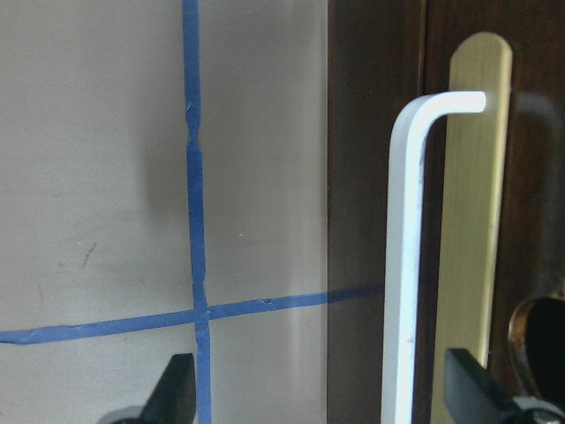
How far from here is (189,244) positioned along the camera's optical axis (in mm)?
290

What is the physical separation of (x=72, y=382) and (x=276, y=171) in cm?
20.5

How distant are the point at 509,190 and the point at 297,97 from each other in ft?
0.585

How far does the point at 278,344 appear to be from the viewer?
0.324 metres

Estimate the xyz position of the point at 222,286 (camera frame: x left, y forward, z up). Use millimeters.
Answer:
(46, 302, -54)

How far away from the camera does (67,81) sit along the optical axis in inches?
9.83

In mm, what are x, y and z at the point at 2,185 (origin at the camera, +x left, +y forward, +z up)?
(173, 249, 17)

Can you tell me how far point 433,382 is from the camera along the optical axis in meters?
0.191

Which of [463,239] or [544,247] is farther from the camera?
[463,239]

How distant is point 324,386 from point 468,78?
0.274 m

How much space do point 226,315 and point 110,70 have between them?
186 mm

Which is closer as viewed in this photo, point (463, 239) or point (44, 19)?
point (463, 239)

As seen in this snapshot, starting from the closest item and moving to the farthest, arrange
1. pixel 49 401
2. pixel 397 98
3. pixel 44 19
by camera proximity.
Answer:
1. pixel 397 98
2. pixel 44 19
3. pixel 49 401

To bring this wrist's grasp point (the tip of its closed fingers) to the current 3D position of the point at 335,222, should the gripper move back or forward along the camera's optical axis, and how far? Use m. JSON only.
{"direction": "forward", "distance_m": 0.140}

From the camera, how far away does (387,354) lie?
0.171m

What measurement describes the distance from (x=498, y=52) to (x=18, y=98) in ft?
0.838

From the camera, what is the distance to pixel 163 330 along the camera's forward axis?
0.295 meters

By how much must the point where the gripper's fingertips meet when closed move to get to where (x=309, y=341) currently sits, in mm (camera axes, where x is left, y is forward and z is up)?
(-8, 172, -46)

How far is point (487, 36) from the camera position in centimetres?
15.2

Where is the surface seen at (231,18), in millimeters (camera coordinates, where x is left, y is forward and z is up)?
(35, 271, 129)

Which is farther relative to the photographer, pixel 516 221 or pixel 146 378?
pixel 146 378

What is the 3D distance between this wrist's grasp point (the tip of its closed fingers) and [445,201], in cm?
8.5

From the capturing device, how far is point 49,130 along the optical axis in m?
0.252

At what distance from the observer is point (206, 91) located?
10.81 inches

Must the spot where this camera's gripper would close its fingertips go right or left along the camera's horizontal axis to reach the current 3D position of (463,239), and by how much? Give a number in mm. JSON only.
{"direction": "right", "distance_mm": 60}

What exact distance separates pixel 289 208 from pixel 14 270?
0.186 metres

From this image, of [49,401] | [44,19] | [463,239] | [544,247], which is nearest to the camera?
[544,247]
